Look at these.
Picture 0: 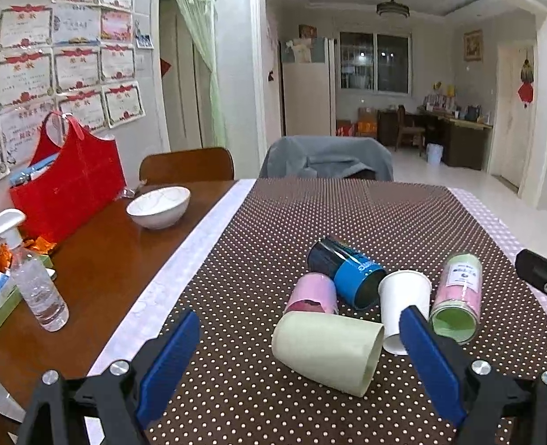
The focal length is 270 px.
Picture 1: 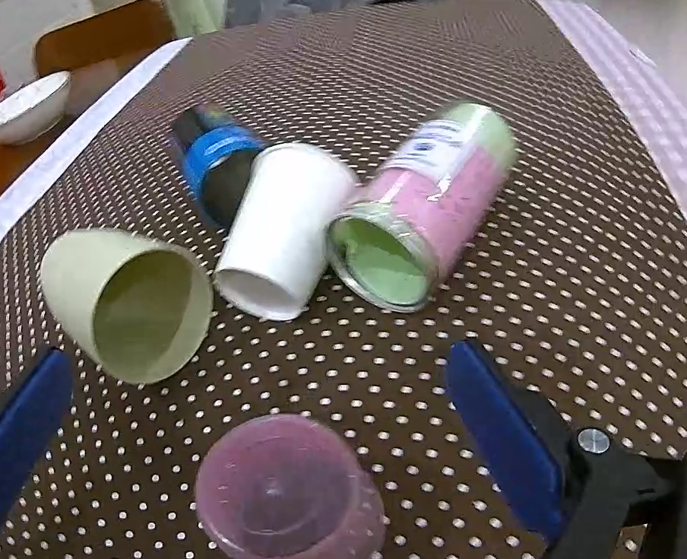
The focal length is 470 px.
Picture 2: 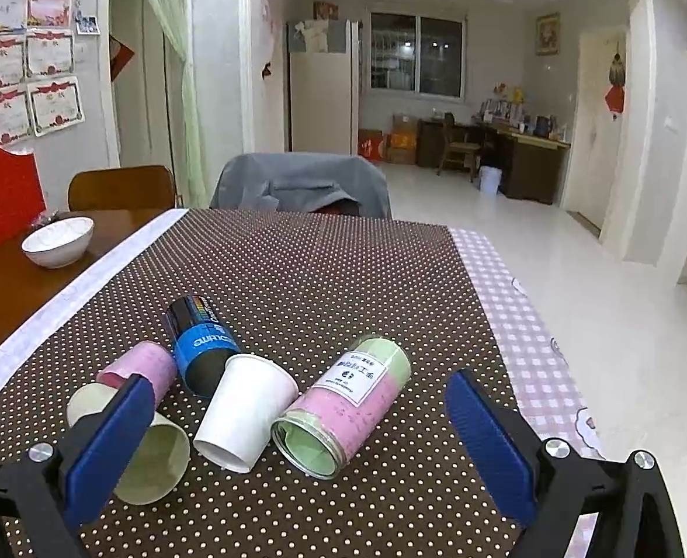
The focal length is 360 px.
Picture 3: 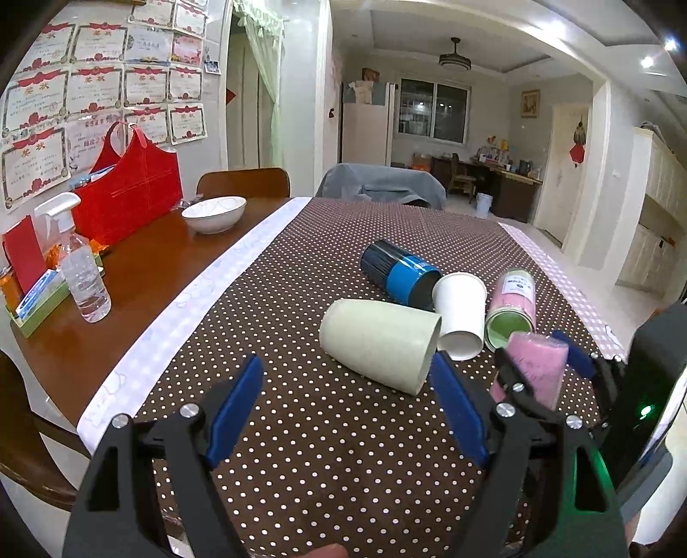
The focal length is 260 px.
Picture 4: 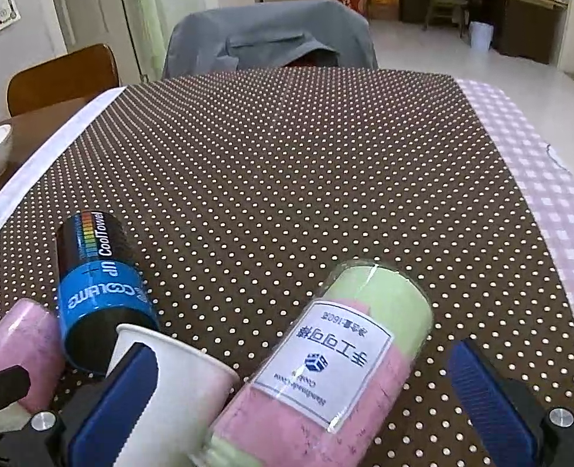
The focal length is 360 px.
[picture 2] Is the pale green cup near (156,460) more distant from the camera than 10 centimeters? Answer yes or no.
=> Yes.
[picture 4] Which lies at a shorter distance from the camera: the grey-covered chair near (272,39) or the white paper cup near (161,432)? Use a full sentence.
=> Of the grey-covered chair near (272,39) and the white paper cup near (161,432), the camera is closer to the white paper cup.
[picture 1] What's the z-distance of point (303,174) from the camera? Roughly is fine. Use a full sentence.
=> The camera's distance to point (303,174) comes out to 27 centimeters.
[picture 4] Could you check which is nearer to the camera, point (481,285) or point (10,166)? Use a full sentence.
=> Between point (481,285) and point (10,166), the one that comes first in depth is point (481,285).
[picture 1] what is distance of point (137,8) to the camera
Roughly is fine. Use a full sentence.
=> The distance from the camera to point (137,8) is 87 centimeters.
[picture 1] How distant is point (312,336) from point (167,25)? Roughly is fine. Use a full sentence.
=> The direct distance between point (167,25) and point (312,336) works out to 93 centimeters.
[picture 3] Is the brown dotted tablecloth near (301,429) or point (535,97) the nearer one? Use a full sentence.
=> Of the brown dotted tablecloth near (301,429) and point (535,97), the lower depth value goes to the brown dotted tablecloth near (301,429).
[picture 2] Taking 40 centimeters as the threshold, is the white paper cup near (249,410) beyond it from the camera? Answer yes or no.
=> No.
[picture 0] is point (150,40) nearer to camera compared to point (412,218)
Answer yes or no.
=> No.
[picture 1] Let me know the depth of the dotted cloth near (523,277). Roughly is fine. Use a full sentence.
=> Measured from the camera, the dotted cloth near (523,277) is 27 centimeters away.
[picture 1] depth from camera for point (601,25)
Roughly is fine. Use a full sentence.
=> The camera is separated from point (601,25) by 51 centimeters.
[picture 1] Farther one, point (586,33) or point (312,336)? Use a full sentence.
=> For point (586,33) versus point (312,336), the deeper object is point (586,33).
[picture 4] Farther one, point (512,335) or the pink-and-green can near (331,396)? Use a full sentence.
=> Of the pair point (512,335) and the pink-and-green can near (331,396), the one farther out is point (512,335).
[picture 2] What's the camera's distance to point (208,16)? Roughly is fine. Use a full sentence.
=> The camera sees point (208,16) at a depth of 180 centimeters.
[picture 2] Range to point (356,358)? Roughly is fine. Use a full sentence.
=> Relative to the camera, point (356,358) sits at a depth of 31 centimeters.
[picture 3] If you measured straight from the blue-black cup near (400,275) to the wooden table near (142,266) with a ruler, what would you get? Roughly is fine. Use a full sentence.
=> Taking depth into account, the blue-black cup near (400,275) and the wooden table near (142,266) are 50 centimeters apart.
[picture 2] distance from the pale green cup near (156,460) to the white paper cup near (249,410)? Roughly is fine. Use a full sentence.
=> The distance of the pale green cup near (156,460) from the white paper cup near (249,410) is about 10 centimeters.
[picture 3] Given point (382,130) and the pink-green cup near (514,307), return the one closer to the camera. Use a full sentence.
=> For point (382,130) versus the pink-green cup near (514,307), closer to the camera is the pink-green cup near (514,307).
